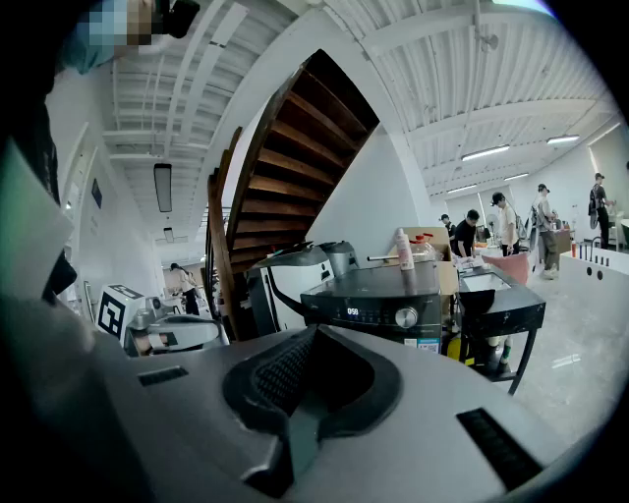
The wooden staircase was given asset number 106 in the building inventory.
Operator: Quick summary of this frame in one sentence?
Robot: A fisheye view from a gripper camera shows a bright white room with a dark wooden staircase, a black appliance with a lit display, and several people standing in the background.
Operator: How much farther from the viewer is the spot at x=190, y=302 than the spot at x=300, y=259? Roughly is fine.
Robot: 2.4 m
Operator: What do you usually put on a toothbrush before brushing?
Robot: Toothpaste
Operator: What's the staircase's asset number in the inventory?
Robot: 106
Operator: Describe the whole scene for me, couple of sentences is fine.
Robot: It's a wide fisheye shot of a white workspace with a ribbed ceiling and a wooden staircase rising in the middle. Below the stairs are a dark appliance with a round control, a bottle on top of it and a small black cart beside it. People in caps and dark or light clothes are standing around tables on the right, and part of the gripper fills the foreground.
